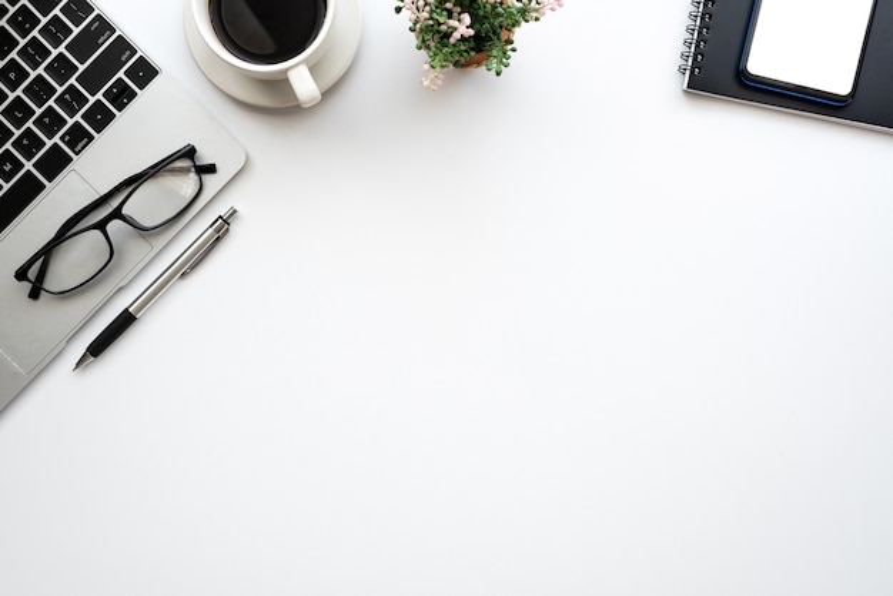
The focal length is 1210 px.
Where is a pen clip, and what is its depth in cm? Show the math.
Pixel: (208, 247)
Opposite edges: (183, 275), (228, 220)
Apparent size = √((228 − 183)² + (275 − 220)²) = 71 px
Actual size ≈ 4.4 cm
Depth = focal length × actual size / apparent size = 1210 × 4.4 / 71 = 75.0 cm
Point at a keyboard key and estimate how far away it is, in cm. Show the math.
Pixel: (106, 64)
Opposite edges: (84, 87), (129, 42)
Apparent size = √((129 − 84)² + (87 − 42)²) = 64 px
Actual size ≈ 3.7 cm
Depth = focal length × actual size / apparent size = 1210 × 3.7 / 64 = 70.0 cm
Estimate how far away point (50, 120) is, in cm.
70.7
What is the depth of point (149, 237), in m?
0.725
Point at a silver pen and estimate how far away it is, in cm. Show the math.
Pixel: (159, 287)
Opposite edges: (74, 368), (236, 211)
Apparent size = √((236 − 74)² + (368 − 211)²) = 226 px
Actual size ≈ 13.6 cm
Depth = focal length × actual size / apparent size = 1210 × 13.6 / 226 = 72.8 cm
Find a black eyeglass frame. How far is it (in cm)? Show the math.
Pixel: (107, 220)
Opposite edges: (23, 281), (197, 150)
Apparent size = √((197 − 23)² + (281 − 150)²) = 218 px
Actual size ≈ 12.8 cm
Depth = focal length × actual size / apparent size = 1210 × 12.8 / 218 = 71.0 cm
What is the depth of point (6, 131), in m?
0.702
